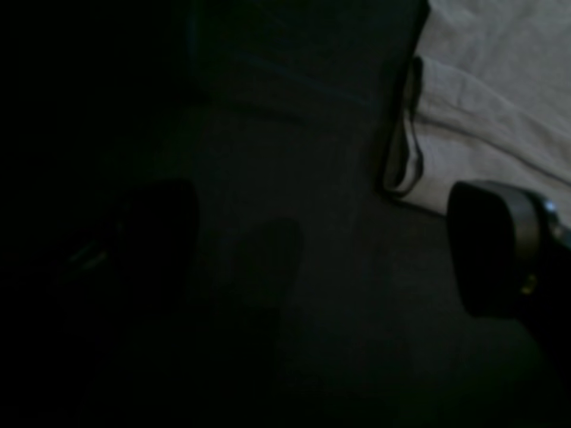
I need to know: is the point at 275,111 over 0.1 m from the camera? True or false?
true
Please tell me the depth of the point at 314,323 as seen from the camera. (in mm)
about 199 mm
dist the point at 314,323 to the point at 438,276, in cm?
about 9.2 cm
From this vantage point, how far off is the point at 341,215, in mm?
about 199 mm
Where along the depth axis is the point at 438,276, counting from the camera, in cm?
about 21.3 cm
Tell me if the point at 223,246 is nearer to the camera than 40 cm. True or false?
true
